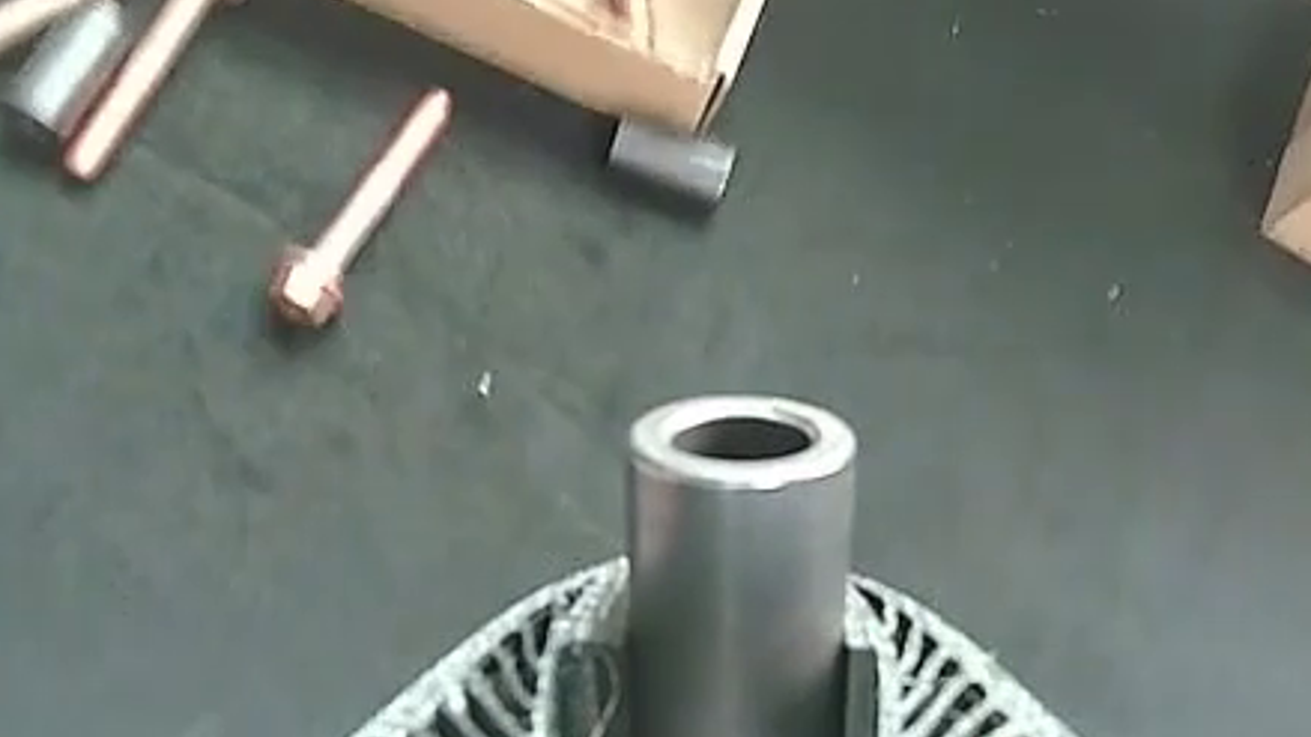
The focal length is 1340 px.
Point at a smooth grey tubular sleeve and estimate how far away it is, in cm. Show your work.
Location: (739, 613)
Edge pixels: (628, 626), (840, 629)
Span in pixels = sqrt((840 - 628)^2 + (629 - 626)^2) = 212 px
Real span ≈ 1.9 cm
Distance from the camera = focal length * real span / span in pixels = 1340 * 1.9 / 212 = 12.0 cm
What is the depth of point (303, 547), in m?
0.33
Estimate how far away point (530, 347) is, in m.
0.37
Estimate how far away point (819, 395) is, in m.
0.39
